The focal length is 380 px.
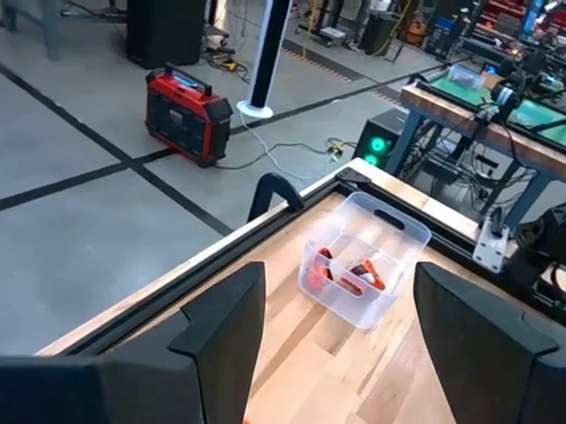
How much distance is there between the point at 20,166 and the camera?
191.2 cm

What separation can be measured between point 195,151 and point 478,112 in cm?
150.4

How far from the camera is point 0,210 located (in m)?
1.660

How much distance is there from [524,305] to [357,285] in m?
0.353

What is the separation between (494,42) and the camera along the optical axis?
9.239 feet

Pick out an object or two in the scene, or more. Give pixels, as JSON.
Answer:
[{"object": "tub", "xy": [357, 271]}]

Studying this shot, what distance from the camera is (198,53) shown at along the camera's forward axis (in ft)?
11.710

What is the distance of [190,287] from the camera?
0.475 meters

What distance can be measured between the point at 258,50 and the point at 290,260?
2733 millimetres

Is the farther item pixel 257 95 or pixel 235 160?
pixel 257 95

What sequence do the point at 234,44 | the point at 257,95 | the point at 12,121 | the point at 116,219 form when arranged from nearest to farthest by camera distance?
the point at 116,219, the point at 12,121, the point at 257,95, the point at 234,44

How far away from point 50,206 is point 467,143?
2.783 meters

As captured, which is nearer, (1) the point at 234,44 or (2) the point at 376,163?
(2) the point at 376,163

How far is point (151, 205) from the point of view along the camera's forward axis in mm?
1921

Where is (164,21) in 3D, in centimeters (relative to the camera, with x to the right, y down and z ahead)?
(-93.8, -151.6, 310.7)

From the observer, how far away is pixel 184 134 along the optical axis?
225.0 centimetres

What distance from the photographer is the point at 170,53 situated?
3335 millimetres

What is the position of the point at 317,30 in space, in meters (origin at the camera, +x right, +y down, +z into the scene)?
(0.493, -2.549, 5.324)
